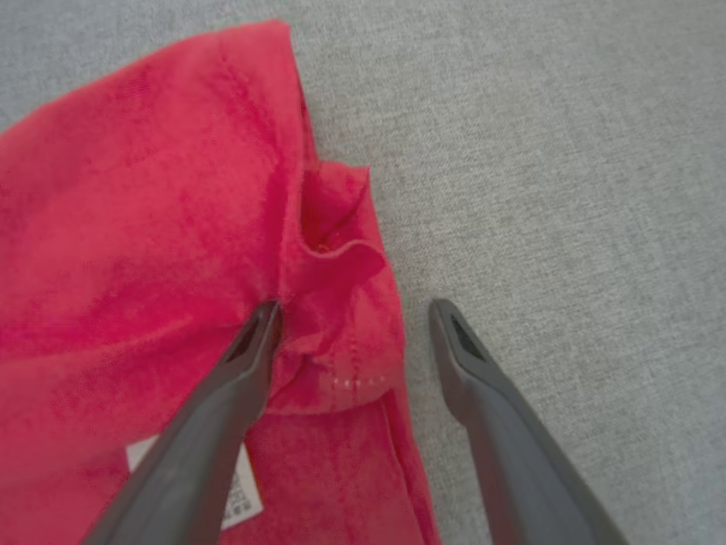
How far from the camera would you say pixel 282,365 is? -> approx. 0.096 m
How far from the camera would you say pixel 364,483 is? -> approx. 0.090 m
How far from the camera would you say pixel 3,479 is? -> approx. 0.090 m
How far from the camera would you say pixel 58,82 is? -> approx. 0.127 m
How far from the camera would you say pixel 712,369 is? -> approx. 0.103 m
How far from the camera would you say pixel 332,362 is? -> approx. 0.093 m
